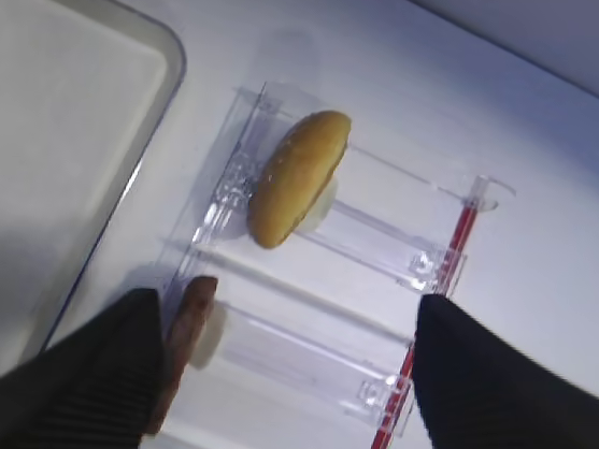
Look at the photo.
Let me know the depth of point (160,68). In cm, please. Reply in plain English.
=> From the viewpoint of this photo, point (160,68) is 35.9 centimetres away.
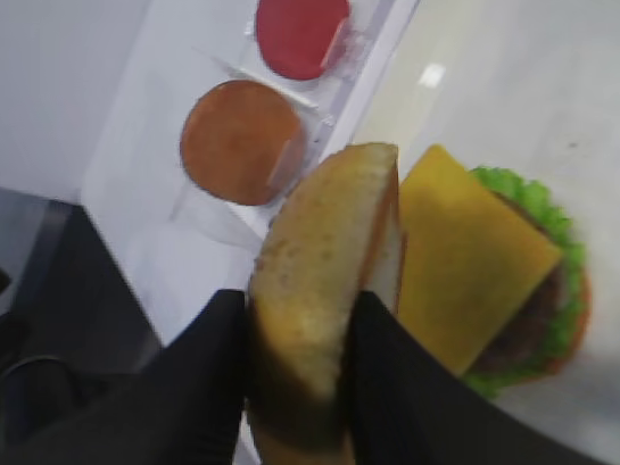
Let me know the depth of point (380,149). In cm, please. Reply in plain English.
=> From the viewpoint of this photo, point (380,149) is 13.2 centimetres away.
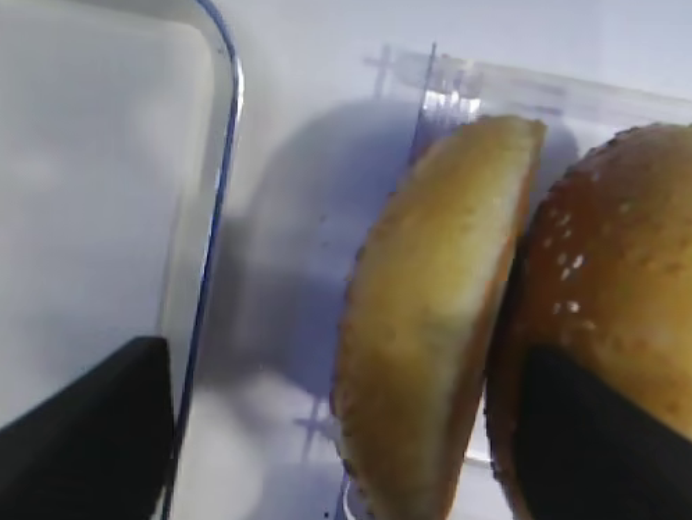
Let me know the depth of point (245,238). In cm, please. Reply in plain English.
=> From the viewpoint of this photo, point (245,238) is 22.0 centimetres away.
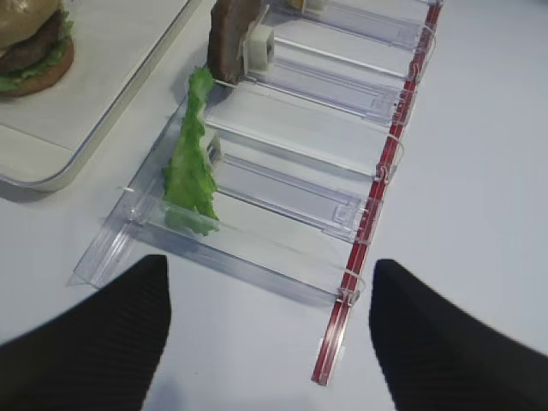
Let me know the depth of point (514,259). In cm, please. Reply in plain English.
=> From the viewpoint of this photo, point (514,259) is 31.6 centimetres away.
